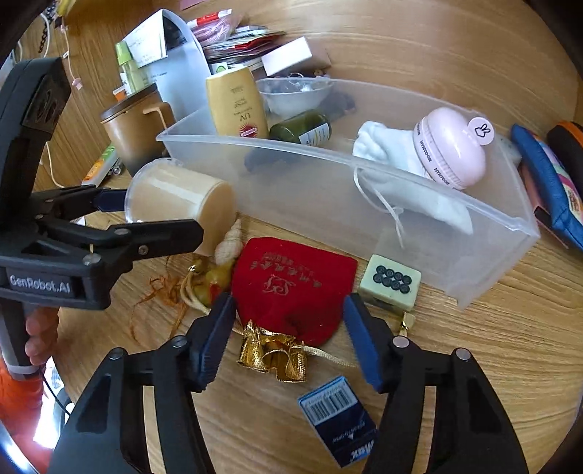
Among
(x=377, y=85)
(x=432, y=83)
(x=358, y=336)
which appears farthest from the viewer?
(x=432, y=83)

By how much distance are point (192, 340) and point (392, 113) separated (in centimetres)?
24.0

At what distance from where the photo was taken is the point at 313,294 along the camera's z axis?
0.114 m

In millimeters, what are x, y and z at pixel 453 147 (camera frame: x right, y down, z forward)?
(106, -60, 105)

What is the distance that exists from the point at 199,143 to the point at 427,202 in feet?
0.435

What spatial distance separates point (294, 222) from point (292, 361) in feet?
0.292

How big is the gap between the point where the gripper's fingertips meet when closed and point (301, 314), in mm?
23

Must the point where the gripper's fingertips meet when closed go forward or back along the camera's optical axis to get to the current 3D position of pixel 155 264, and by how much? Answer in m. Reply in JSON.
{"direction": "forward", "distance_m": 0.032}

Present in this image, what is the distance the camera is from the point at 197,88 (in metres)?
0.241

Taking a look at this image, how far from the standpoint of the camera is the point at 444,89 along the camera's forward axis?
0.662 feet

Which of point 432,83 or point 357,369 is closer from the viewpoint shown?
point 357,369

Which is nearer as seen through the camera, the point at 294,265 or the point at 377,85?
the point at 294,265

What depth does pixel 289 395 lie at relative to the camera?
0.319ft

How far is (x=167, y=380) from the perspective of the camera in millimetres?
52

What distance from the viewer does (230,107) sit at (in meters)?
0.154

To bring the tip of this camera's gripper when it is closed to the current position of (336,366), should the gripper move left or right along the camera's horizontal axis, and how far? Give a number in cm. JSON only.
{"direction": "right", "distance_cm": 2.5}

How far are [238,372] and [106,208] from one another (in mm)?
155

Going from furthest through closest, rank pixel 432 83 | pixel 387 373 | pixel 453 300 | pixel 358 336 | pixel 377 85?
pixel 432 83
pixel 377 85
pixel 453 300
pixel 358 336
pixel 387 373

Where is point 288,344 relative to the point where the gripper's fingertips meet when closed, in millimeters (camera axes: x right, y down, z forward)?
(-1, 11, -32)

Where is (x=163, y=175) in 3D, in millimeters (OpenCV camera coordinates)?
(-83, -45, 129)

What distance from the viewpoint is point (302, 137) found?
0.185m

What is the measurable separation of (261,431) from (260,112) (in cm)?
22.9

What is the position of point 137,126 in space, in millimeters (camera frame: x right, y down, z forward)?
(-177, -136, 194)

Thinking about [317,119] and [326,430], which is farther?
[317,119]

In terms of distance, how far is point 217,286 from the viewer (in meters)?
0.127

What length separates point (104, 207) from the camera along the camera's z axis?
0.433 feet

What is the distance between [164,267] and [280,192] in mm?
108
